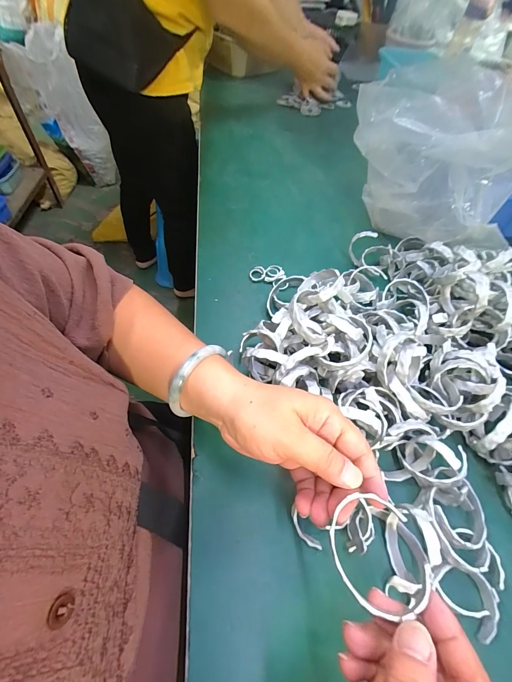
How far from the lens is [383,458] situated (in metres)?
0.296

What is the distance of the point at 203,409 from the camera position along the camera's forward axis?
0.236 metres

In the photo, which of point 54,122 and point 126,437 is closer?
point 126,437

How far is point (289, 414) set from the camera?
0.199 m

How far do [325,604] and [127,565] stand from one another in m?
0.153

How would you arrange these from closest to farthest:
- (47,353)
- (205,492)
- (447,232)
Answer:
(47,353) < (205,492) < (447,232)

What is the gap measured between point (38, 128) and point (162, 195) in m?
1.001

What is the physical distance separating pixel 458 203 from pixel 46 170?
1.696 m

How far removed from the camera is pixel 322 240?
496 mm

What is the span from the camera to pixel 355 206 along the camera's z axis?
549 millimetres

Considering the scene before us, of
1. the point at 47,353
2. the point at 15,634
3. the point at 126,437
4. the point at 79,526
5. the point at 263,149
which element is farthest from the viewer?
the point at 263,149

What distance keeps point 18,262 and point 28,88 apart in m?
1.627

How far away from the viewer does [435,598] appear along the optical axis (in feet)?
0.547

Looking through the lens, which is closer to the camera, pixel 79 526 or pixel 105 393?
pixel 79 526

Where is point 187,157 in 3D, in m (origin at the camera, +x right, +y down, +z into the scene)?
(-0.188, -0.504, 0.814)

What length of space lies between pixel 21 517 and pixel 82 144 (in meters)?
1.826

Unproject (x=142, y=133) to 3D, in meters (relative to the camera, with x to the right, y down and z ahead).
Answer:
(-0.283, -0.521, 0.742)

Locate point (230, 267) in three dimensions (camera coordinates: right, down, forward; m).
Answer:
(-0.037, -0.105, 0.425)

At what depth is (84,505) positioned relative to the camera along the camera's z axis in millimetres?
163

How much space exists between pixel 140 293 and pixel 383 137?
362 mm

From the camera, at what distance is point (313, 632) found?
22.3cm

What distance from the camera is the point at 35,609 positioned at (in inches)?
5.24

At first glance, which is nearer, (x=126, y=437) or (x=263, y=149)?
(x=126, y=437)
